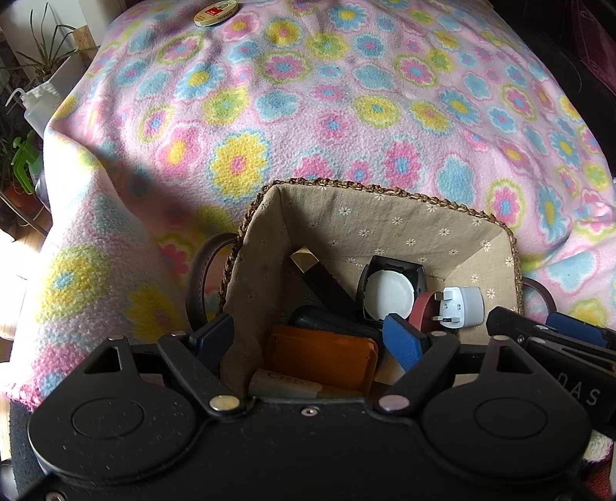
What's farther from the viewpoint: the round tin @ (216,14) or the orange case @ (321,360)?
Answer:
The round tin
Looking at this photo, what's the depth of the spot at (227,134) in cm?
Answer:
Roughly 24.6cm
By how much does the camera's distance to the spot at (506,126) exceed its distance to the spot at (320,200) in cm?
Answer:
Roughly 6.7cm
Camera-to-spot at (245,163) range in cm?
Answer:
Roughly 24.1cm
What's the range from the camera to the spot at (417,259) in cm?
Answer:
Roughly 27.2cm
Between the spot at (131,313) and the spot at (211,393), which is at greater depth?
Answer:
The spot at (131,313)
